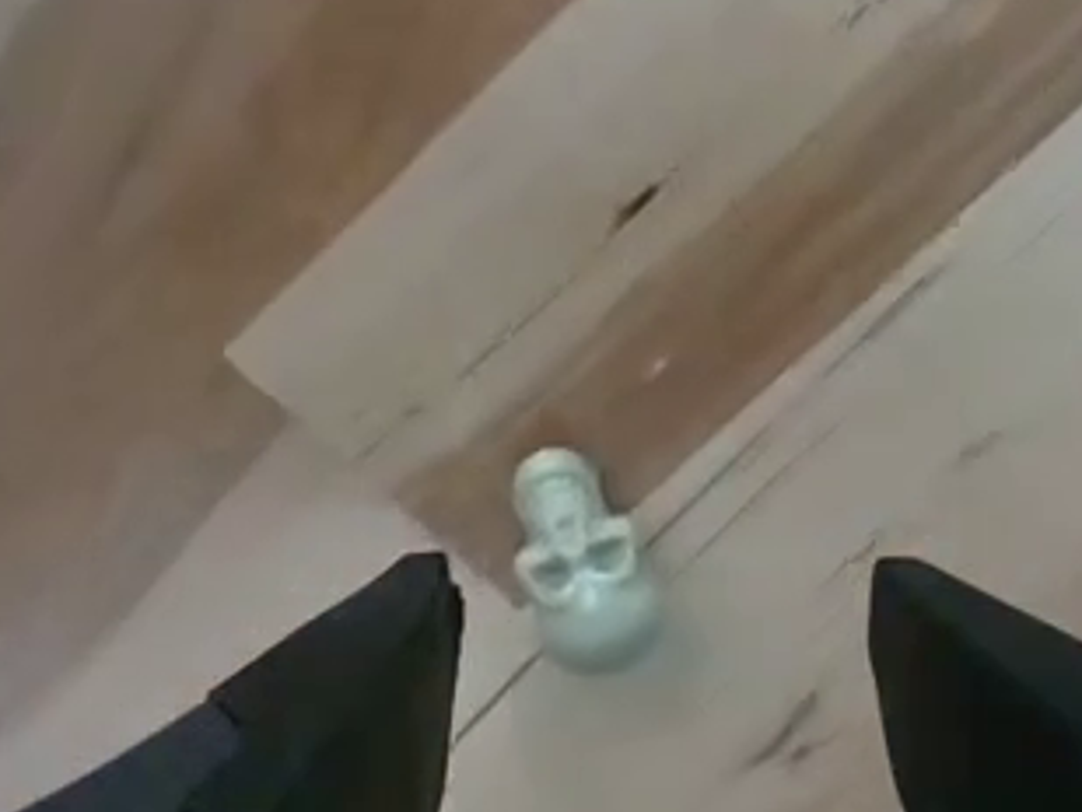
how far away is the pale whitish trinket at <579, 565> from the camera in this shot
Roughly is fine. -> 12 cm
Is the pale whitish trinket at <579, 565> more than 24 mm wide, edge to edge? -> no
